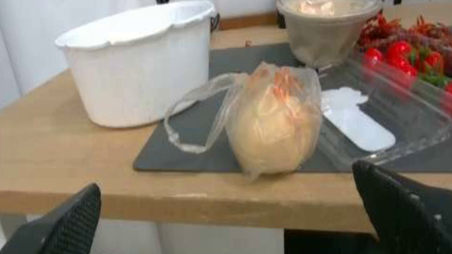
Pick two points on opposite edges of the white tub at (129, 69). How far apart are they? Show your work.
Physical span ~ 18.8 cm
Opposite edges: (75, 86), (209, 44)
Apparent span = sqrt((209 - 75)**2 + (86 - 44)**2) = 140 px
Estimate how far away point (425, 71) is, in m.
0.344
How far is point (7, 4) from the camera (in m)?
1.023
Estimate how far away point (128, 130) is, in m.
0.404
